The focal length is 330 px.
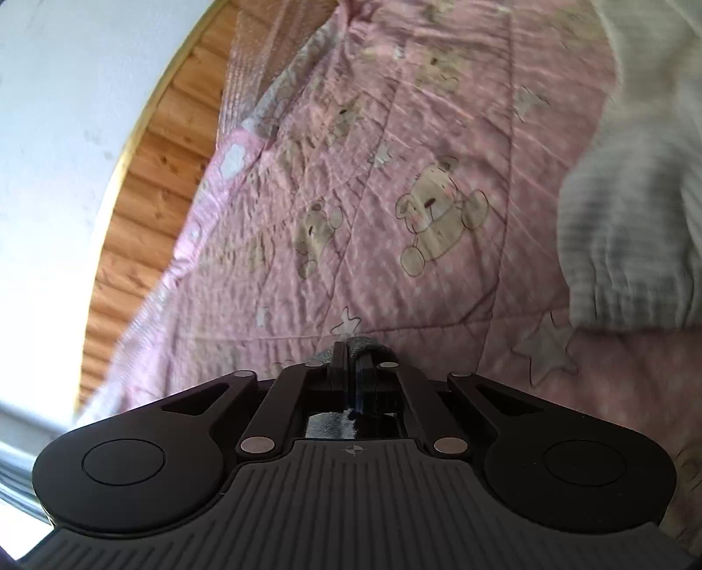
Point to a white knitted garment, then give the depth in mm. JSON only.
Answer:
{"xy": [632, 246], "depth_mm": 84}

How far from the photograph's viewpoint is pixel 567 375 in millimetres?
92

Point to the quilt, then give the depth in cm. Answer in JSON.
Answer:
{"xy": [351, 176], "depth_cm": 23.9}

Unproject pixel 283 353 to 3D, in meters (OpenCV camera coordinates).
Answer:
(-0.053, 0.049, 0.223)

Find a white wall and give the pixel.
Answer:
(65, 131)

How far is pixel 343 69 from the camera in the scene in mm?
355

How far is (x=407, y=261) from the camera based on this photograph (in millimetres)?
168

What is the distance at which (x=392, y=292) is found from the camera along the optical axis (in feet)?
0.551

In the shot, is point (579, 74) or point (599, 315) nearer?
point (599, 315)

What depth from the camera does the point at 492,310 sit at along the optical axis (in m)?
0.123

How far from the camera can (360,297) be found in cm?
18.4

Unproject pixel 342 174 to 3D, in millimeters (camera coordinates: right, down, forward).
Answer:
(-12, -87, 250)

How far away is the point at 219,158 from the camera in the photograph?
1.542 feet

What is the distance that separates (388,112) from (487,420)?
0.239 metres

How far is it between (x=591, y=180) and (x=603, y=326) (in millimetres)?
60

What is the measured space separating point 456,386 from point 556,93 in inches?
6.12

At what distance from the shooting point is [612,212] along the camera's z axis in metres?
0.094

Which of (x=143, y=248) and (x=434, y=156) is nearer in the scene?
(x=434, y=156)

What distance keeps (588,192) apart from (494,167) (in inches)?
2.06

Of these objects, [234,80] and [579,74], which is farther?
[234,80]

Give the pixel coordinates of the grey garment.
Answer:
(372, 346)
